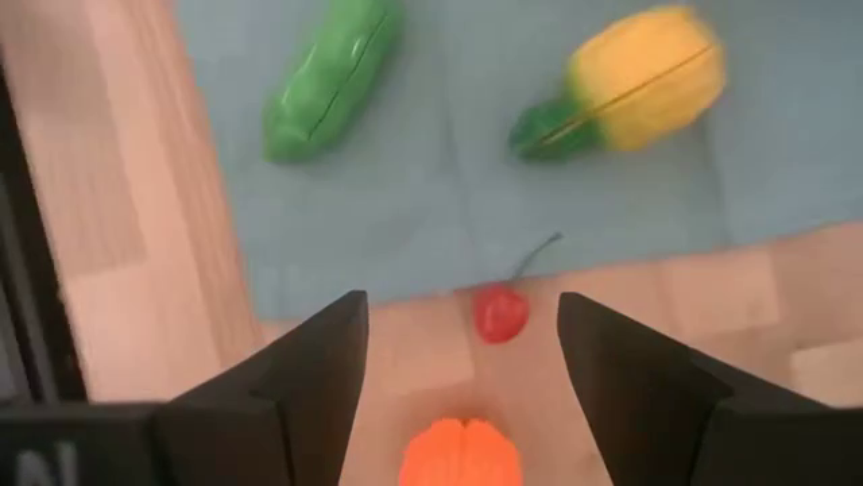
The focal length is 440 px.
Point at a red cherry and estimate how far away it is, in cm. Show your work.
Pixel: (499, 313)
Endpoints: (500, 284), (500, 342)
Size in pixels = 342 - 284 = 58 px
Real size ≈ 2.4 cm
Distance from the camera = focal length · real size / size in pixels = 440 · 2.4 / 58 = 18.2 cm
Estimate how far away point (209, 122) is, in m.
0.204
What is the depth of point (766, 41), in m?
0.188
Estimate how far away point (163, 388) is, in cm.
21.3
